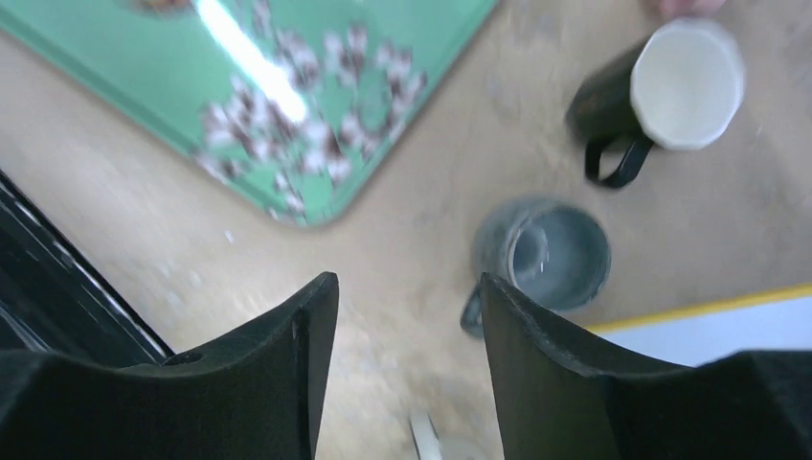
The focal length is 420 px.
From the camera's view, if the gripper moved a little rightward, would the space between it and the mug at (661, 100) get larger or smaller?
smaller
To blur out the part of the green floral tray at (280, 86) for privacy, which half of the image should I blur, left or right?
left
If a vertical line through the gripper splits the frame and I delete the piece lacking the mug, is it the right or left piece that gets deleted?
left
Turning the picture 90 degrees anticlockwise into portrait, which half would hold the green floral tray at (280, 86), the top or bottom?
bottom
